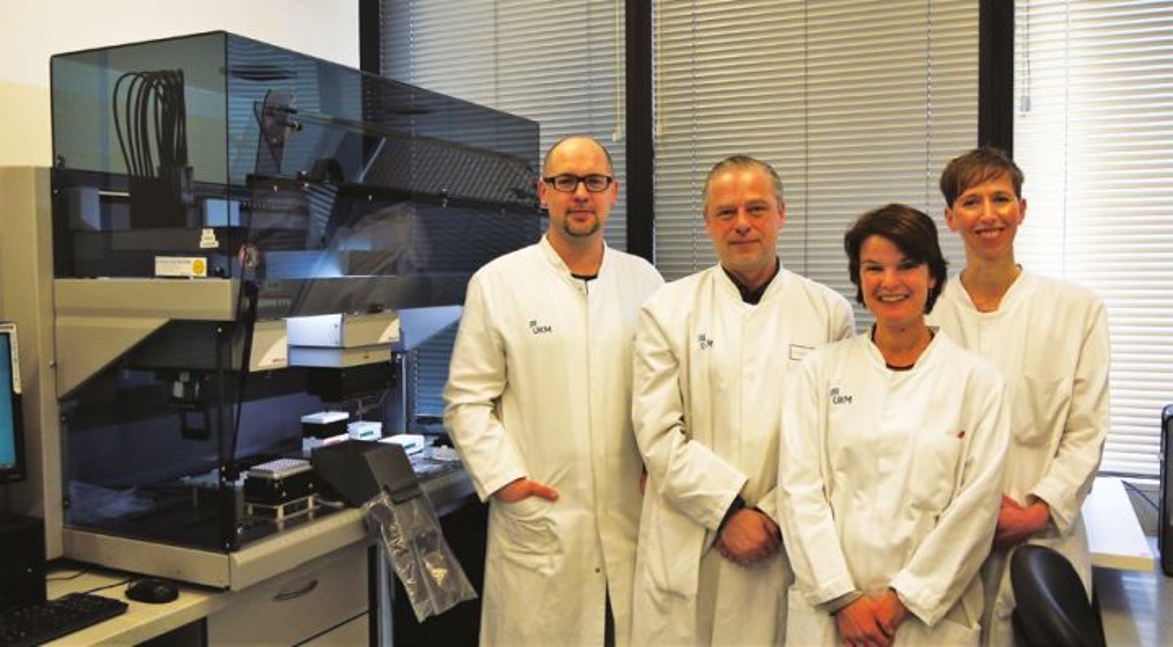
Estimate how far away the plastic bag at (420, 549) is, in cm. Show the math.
Endpoints: (382, 492), (444, 613)
Real span ≈ 31.3 cm
Span in the image = √((444 − 382)² + (613 − 492)²) = 136 px
Focal length ≈ 880 px
Distance = focal length × real span ÷ span in the image = 880 × 31.3 ÷ 136 = 202.5 cm
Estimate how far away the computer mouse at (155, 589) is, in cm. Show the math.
Endpoints: (125, 591), (180, 591)
Real span ≈ 10.4 cm
Span in the image = 180 − 125 = 55 px
Distance = focal length × real span ÷ span in the image = 880 × 10.4 ÷ 55 = 166.4 cm
